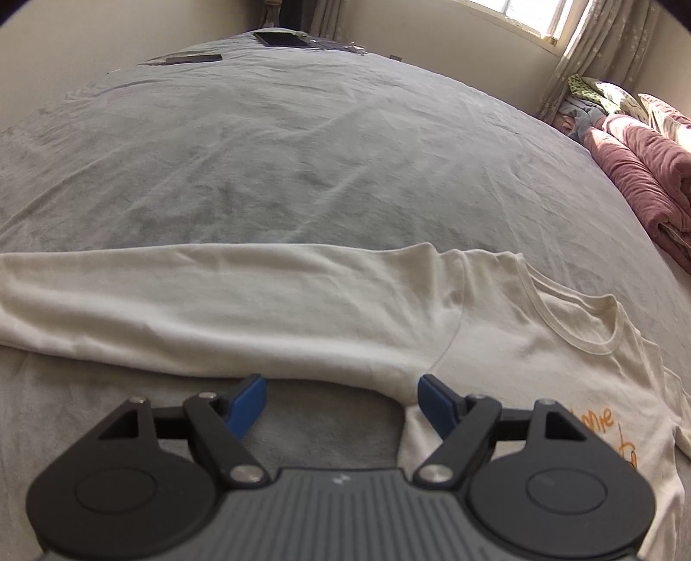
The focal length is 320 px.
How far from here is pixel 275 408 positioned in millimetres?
161

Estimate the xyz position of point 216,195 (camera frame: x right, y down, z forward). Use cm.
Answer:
(-10.9, -9.5, 25.9)

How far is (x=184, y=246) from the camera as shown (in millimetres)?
212

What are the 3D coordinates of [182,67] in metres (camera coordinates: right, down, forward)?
(-0.389, -0.580, 0.563)

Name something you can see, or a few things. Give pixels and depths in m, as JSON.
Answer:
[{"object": "white long-sleeved shirt", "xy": [302, 302], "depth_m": 0.202}, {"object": "grey bed sheet", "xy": [281, 151], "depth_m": 0.325}]

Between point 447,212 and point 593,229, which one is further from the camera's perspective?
point 593,229

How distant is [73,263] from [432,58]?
7.786 ft

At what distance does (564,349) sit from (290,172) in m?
0.303

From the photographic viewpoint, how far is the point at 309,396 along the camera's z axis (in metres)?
0.169

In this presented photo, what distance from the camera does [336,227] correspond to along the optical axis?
0.847 ft

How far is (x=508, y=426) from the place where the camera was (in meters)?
0.086

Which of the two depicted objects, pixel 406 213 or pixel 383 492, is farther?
pixel 406 213

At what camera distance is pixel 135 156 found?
0.932ft

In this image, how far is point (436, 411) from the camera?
0.121 metres

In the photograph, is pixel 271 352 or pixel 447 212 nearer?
pixel 271 352

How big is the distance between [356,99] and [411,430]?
0.561 meters

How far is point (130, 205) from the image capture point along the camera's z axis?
0.774ft

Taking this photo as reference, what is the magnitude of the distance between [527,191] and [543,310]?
28.0 cm
